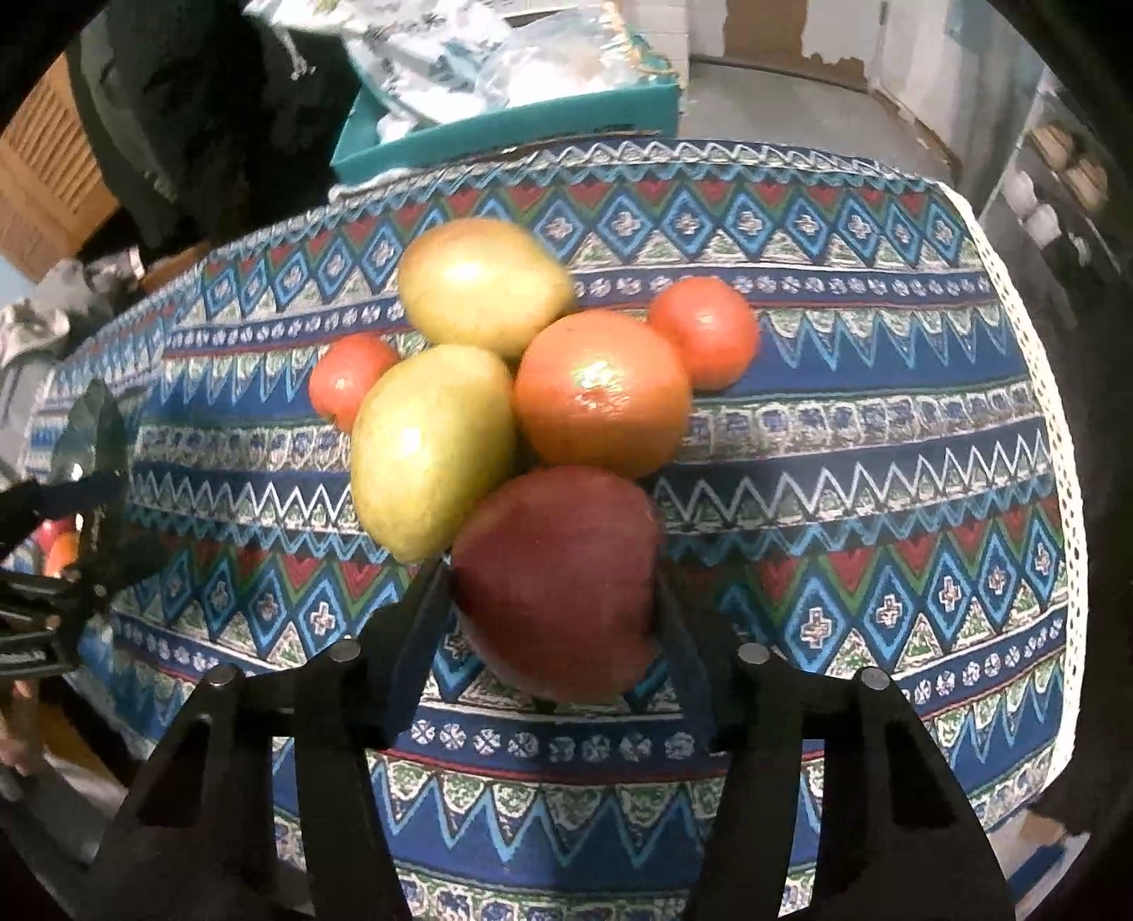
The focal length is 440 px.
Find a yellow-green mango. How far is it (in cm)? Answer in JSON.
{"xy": [432, 450], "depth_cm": 13.5}
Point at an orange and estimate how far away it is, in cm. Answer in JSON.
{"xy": [603, 393], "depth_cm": 13.8}
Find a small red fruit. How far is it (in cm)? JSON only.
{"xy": [350, 379], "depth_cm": 16.8}
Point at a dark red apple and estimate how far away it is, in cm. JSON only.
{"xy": [555, 582], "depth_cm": 10.6}
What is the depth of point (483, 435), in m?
0.14
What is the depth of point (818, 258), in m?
0.19
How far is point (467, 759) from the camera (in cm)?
13.8
